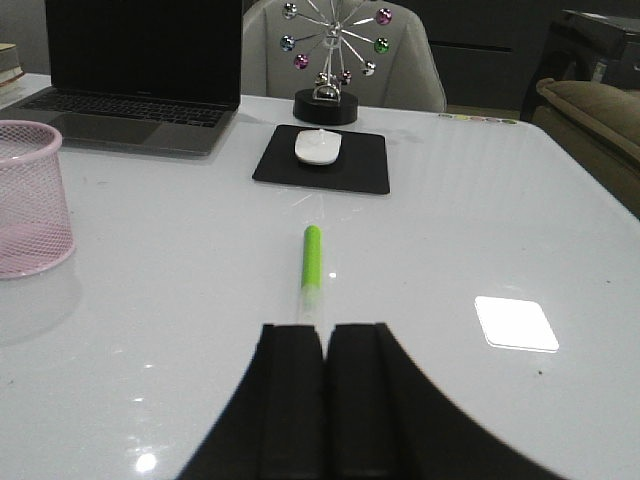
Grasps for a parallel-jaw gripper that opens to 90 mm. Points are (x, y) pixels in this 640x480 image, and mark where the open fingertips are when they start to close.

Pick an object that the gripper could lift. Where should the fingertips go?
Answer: [[291, 259], [332, 262]]

